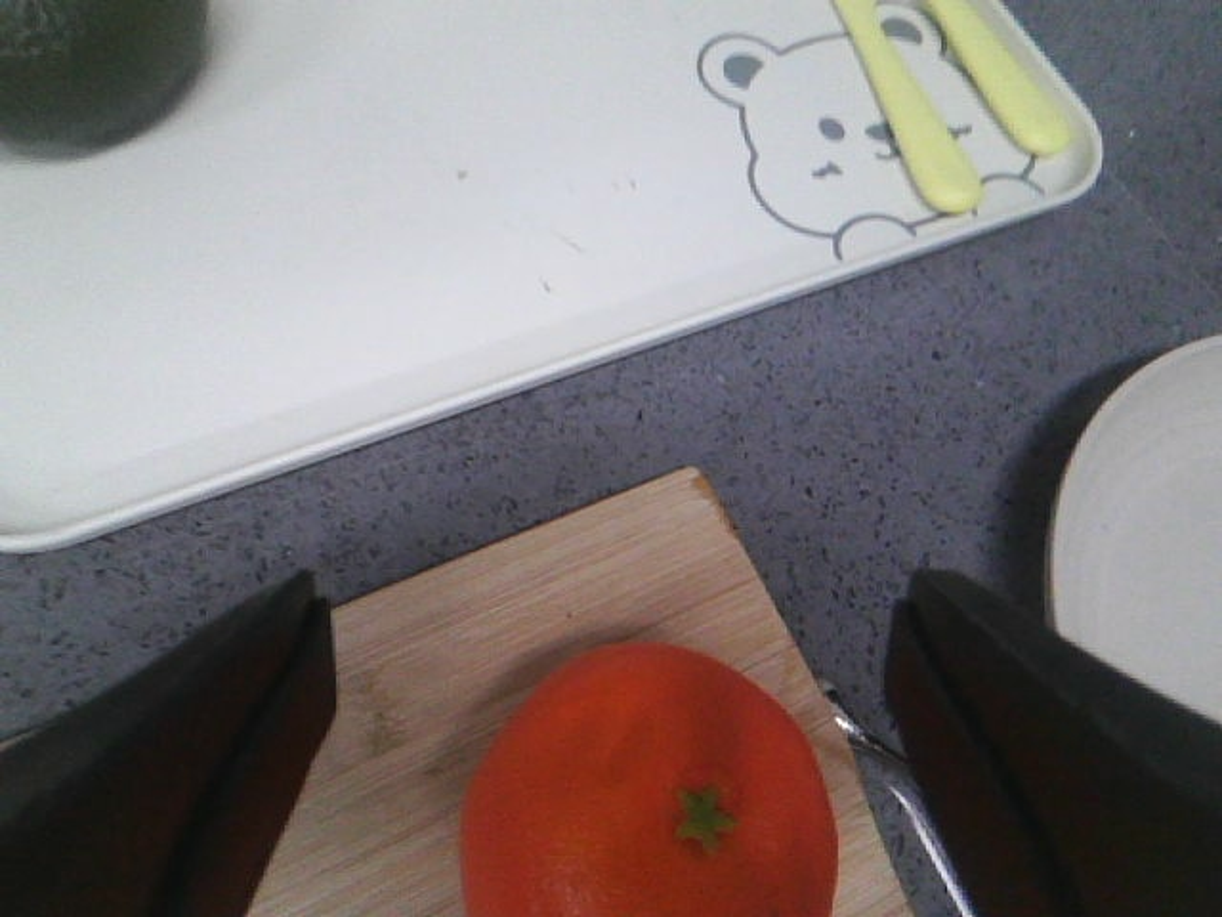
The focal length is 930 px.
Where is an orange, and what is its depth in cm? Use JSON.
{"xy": [652, 788], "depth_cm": 16.2}
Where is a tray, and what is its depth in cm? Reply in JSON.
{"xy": [401, 214], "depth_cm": 28.5}
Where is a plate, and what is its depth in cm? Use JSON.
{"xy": [1135, 554], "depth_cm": 27.8}
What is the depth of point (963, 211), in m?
0.316
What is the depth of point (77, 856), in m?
0.064
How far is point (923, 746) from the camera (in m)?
0.102
